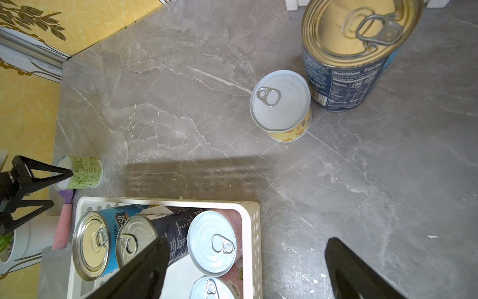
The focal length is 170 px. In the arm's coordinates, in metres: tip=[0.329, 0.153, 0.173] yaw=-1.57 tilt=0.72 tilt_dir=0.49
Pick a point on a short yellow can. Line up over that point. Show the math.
Short yellow can: pixel (281, 111)
Where the gripper would land: (287, 205)
Gap right in the image ~ 0.005 m (measured in the arm's xy plane; from this camera angle, the point appears left of the landing spot)
Gap up in the image ~ 0.113 m
Image right, in the arm's axes = (cos(yaw), sin(yaw)) = (cos(-1.57), sin(-1.57)) = (0.001, -1.000)
Image up, in the arm's axes = (-sin(yaw), cos(yaw)) = (1.000, 0.001)
Move = gap right * image right + gap up * image up = 0.005 * (0.001, -1.000) + 0.113 * (1.000, 0.001) = (0.113, -0.005) m
Goal = tip + move = (0.329, 0.153) + (0.113, -0.005) = (0.442, 0.148) m
Distance to move = sqrt(0.113**2 + (-0.005)**2) = 0.113 m
Lined up before the move (within 0.02 m)? 0.113 >= 0.02, so no
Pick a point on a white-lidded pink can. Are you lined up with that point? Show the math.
White-lidded pink can: pixel (214, 233)
Where the gripper would land: (287, 205)
Gap right in the image ~ -0.086 m
Gap up in the image ~ -0.030 m
Image right, in the arm's axes = (cos(yaw), sin(yaw)) = (cos(-1.57), sin(-1.57)) = (0.001, -1.000)
Image up, in the arm's axes = (-sin(yaw), cos(yaw)) = (1.000, 0.001)
Move = gap right * image right + gap up * image up = -0.086 * (0.001, -1.000) + (-0.030) * (1.000, 0.001) = (-0.030, 0.086) m
Goal = tip + move = (0.329, 0.153) + (-0.030, 0.086) = (0.299, 0.239) m
Distance to move = sqrt((-0.030)**2 + 0.086**2) = 0.091 m
Lined up (within 0.02 m)? 0.091 >= 0.02, so no
